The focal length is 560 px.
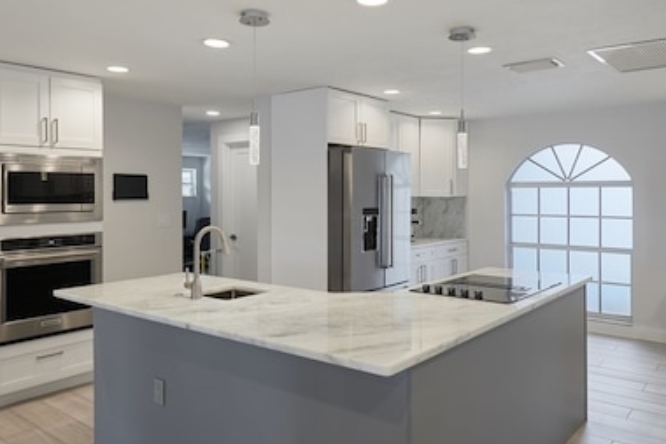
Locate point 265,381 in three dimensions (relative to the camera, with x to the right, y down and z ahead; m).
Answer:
(-0.28, 0.65, 2.35)

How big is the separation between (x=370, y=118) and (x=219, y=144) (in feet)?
7.98

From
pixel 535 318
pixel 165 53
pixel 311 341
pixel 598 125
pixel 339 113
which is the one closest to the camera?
pixel 311 341

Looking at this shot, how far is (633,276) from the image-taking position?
221 inches

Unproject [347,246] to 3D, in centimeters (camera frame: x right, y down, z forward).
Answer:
(12, 19, 453)

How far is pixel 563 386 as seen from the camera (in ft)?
10.7

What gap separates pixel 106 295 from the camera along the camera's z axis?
2.87 m

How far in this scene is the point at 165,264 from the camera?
5.64m

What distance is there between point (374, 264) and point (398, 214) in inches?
21.5

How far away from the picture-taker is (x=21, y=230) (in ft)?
12.7

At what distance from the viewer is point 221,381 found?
2521 mm

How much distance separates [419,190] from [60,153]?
143 inches

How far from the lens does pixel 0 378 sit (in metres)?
3.82

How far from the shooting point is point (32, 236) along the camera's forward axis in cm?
391

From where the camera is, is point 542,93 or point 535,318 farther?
point 542,93

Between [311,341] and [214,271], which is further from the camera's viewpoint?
[214,271]

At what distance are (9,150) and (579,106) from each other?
495cm

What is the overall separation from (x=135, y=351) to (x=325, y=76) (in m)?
2.26

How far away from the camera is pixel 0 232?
3757 millimetres

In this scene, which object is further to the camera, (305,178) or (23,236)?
(305,178)

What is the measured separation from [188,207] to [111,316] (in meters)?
8.02

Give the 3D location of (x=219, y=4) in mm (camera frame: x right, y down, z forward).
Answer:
(-516, -995, 2520)

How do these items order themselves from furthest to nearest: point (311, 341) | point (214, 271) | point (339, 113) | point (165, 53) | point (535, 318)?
point (214, 271) > point (339, 113) > point (165, 53) > point (535, 318) > point (311, 341)
